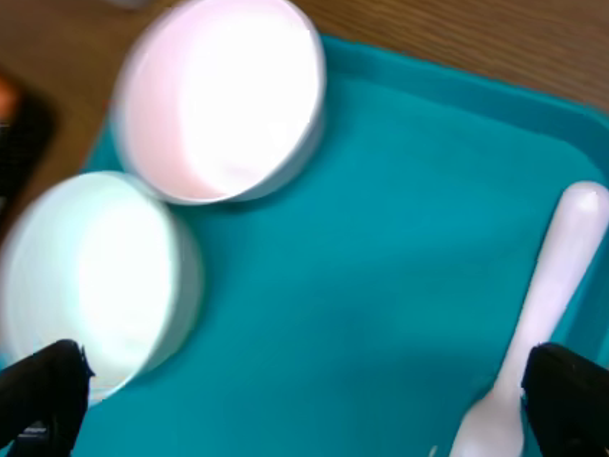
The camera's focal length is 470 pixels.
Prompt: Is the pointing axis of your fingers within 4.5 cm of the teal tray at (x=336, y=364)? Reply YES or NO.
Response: NO.

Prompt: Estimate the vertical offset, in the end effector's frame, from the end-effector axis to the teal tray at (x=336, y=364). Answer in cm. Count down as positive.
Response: 10.6

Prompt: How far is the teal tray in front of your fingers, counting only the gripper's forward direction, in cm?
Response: 10.9

